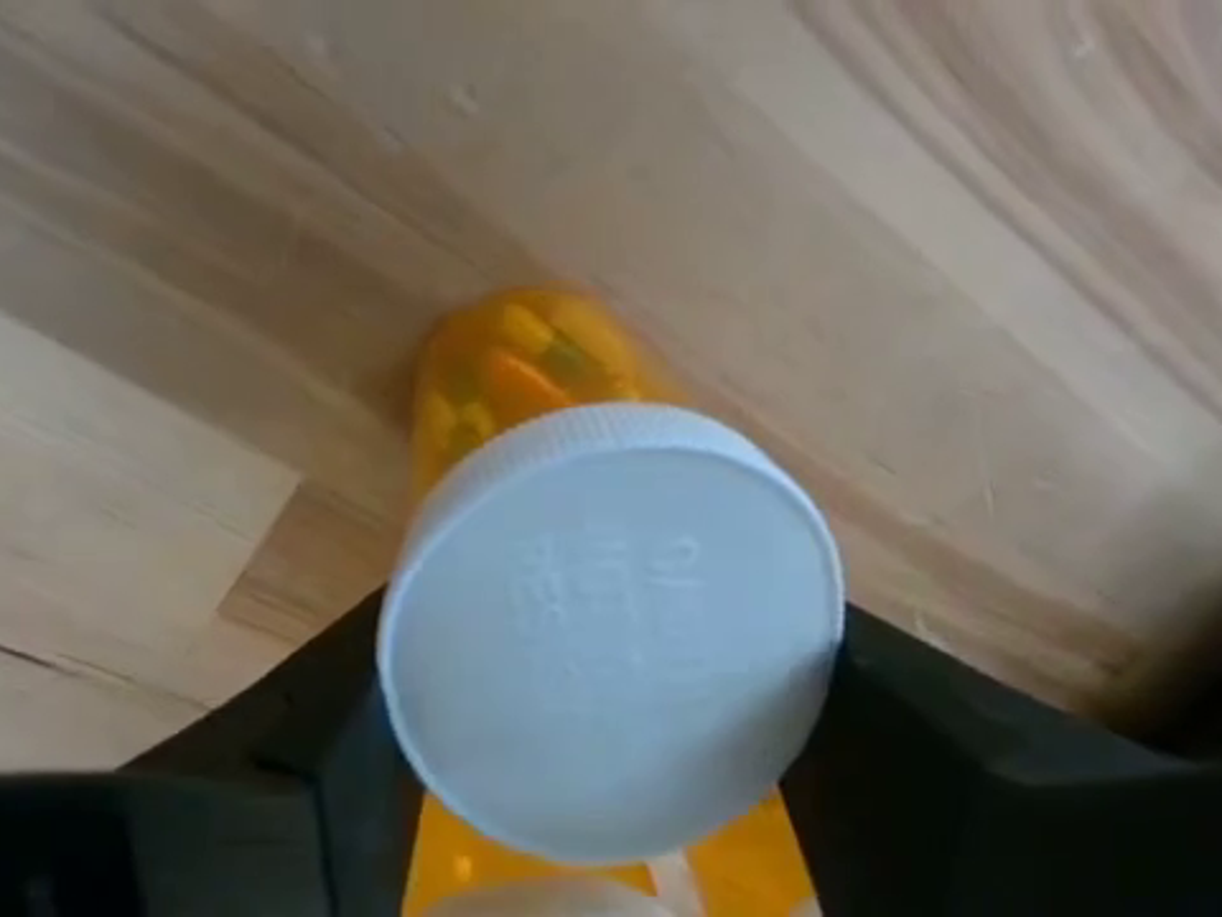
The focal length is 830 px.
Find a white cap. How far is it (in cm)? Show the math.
Location: (614, 612)
Edge pixels: (537, 851), (683, 411)
Apparent size = √((683 − 537)² + (851 − 411)²) = 464 px
True size ≈ 4.6 cm
Depth = focal length × true size / apparent size = 830 × 4.6 / 464 = 8.2 cm
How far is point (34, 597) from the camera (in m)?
0.141
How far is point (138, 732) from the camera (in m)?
0.155
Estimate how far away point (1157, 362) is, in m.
0.153
